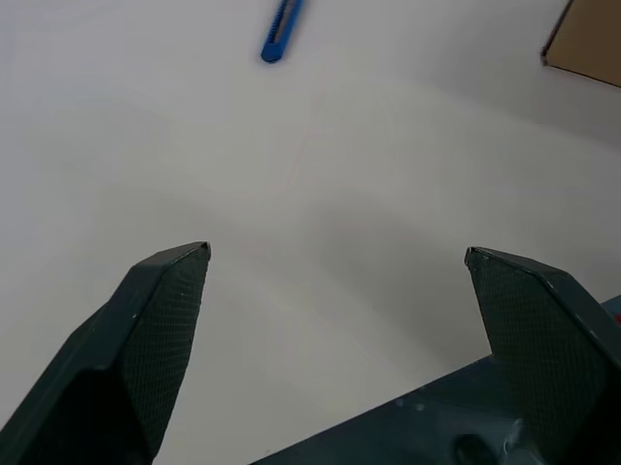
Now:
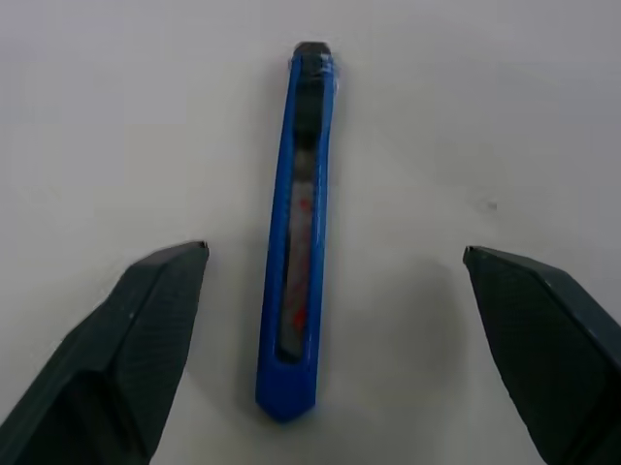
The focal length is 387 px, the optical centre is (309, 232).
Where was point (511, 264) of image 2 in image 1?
on the gripper
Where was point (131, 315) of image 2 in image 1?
on the gripper
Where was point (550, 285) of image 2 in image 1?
on the gripper
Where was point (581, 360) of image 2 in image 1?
on the gripper
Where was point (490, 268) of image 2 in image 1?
on the gripper
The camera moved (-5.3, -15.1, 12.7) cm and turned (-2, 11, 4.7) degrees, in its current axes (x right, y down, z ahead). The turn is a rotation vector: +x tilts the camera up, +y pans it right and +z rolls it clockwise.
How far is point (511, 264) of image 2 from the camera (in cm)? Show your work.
Same point in image 1: it moves with the camera, so can't triangulate
Estimated depth ≈ 8.0 cm
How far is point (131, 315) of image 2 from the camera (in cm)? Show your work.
Same point in image 1: it moves with the camera, so can't triangulate
Estimated depth ≈ 6.2 cm
